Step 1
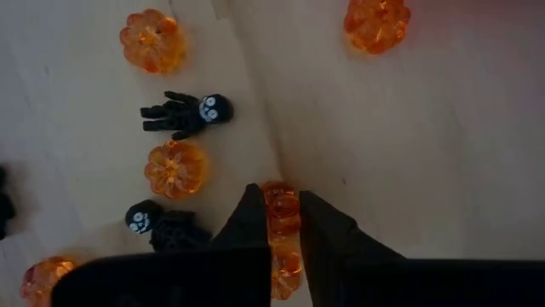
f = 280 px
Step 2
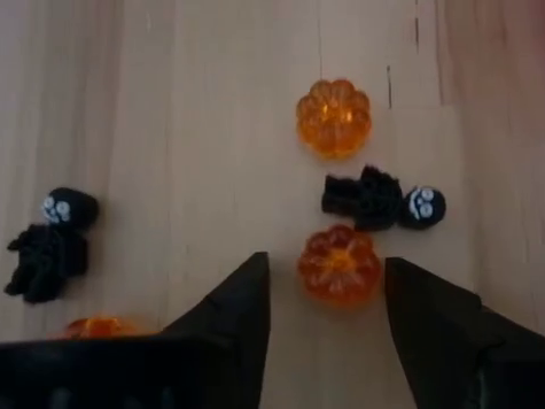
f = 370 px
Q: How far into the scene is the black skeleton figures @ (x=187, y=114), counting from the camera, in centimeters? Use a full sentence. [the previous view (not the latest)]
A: The camera sees the black skeleton figures @ (x=187, y=114) at a depth of 11 centimetres.
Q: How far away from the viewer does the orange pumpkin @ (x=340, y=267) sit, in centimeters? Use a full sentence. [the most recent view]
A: The z-distance from the camera to the orange pumpkin @ (x=340, y=267) is 11 centimetres.
